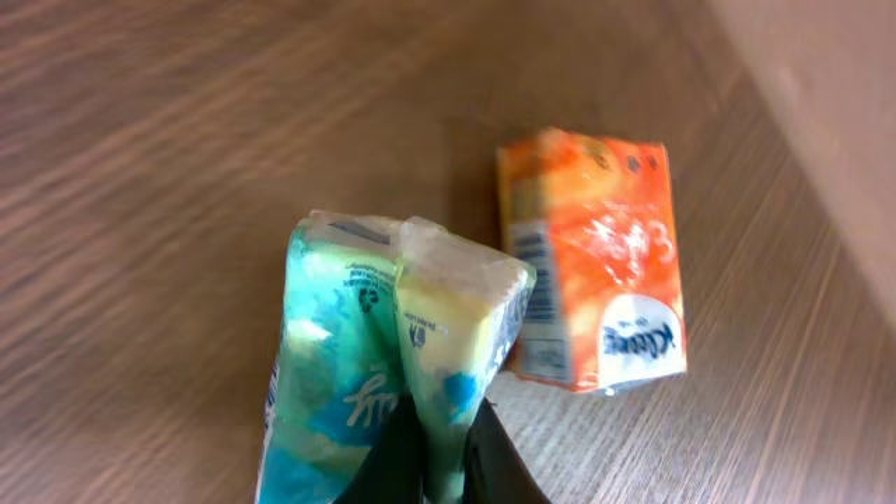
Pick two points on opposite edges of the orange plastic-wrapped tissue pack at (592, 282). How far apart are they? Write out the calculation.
Actual size ≈ 7.0 cm
Endpoints: (582, 136), (601, 389)
Size in the image = √((601 − 582)² + (389 − 136)²) = 254 px
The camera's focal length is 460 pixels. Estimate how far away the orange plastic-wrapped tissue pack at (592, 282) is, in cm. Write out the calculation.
Distance = focal length × actual size / size in the image = 460 × 7.0 / 254 = 12.7 cm
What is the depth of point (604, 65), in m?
0.17
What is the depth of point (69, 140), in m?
0.10
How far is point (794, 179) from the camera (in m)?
0.24
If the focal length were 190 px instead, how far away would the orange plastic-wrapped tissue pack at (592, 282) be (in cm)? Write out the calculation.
Distance = focal length × actual size / size in the image = 190 × 7.0 / 254 = 5.2 cm
